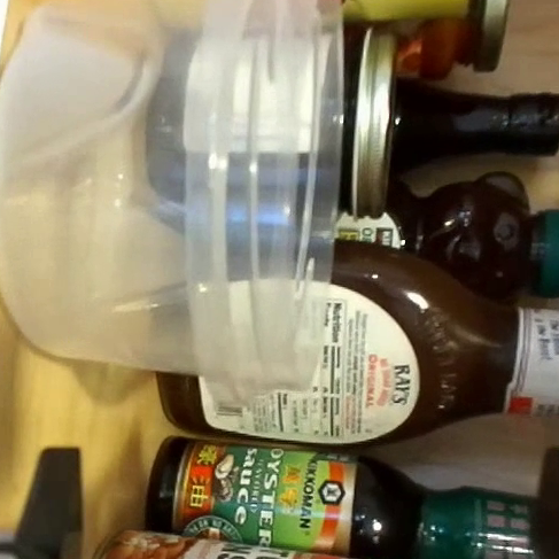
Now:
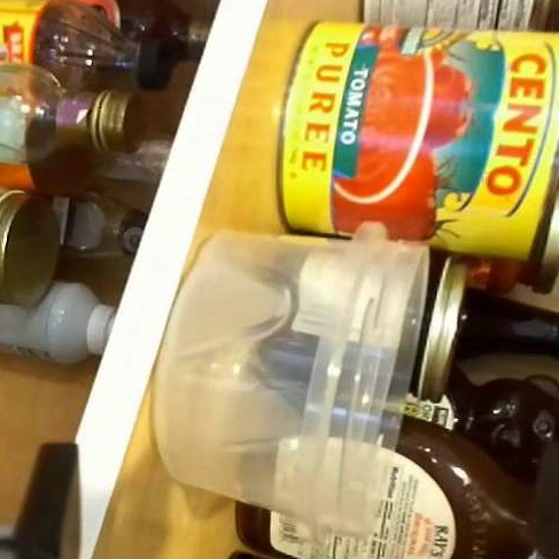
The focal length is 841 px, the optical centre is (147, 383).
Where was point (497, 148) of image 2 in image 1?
out of view
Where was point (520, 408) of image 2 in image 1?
[476, 213]
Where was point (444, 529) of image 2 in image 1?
[405, 369]
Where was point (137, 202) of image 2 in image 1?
out of view
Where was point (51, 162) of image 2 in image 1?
out of view
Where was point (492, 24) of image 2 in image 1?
out of view
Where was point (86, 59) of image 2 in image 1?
out of view
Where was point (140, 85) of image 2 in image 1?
out of view
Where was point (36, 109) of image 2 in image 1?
out of view
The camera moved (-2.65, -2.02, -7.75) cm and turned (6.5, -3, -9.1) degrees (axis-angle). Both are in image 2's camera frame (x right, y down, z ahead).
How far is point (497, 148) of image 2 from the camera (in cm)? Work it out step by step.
Same point in image 1: out of view, so can't triangulate
Depth ≈ 34.7 cm
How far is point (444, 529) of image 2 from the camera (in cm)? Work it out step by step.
Same point in image 1: (405, 369)
Lens distortion: small
Corrected for the turn = (405, 369) rotated by (-6.5, 3, 9.1) degrees = (447, 511)
Disparity in y = 511 - 529 = -18 px
Pixels from centre = 511 - 383 = 128 px
Depth = (focal length · move down - pixels from centre · move ahead) / disparity = (841 · (-2.02) - 128 · (-7.75)) / (-18) = (-1698.82 - (-992)) / (-18) = -706.82 / (-18) = 39.3 cm
